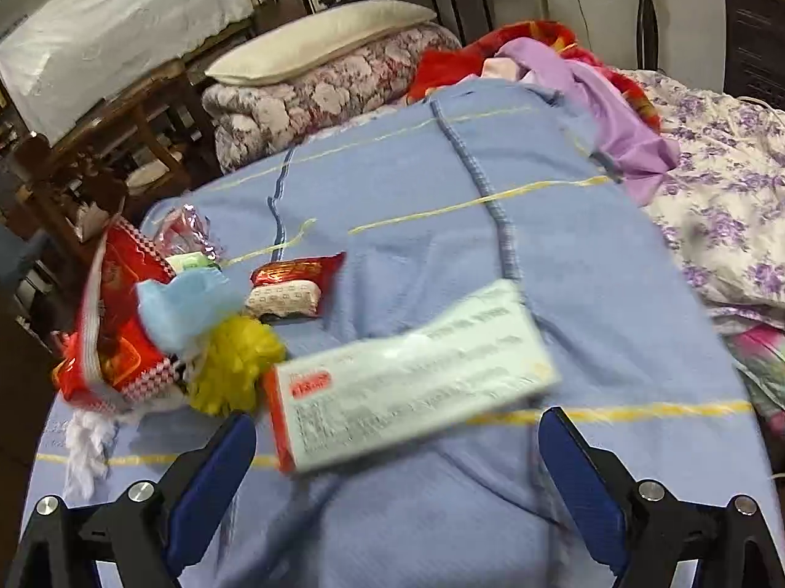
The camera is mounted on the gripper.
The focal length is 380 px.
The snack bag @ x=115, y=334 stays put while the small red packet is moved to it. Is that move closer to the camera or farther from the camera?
closer
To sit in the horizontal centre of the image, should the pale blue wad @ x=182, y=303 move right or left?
right
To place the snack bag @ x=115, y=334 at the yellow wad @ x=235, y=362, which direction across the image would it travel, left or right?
right
